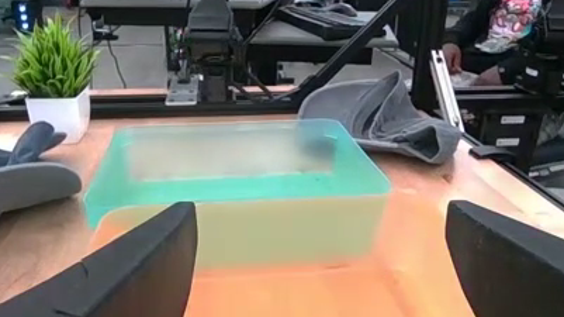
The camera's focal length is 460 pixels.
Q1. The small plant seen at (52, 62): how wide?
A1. Around 10.9 centimeters, I'd say.

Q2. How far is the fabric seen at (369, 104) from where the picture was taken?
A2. The fabric seen at (369, 104) sits about 69.2 centimeters away.

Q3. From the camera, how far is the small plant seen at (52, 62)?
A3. Close to 59.3 centimeters.

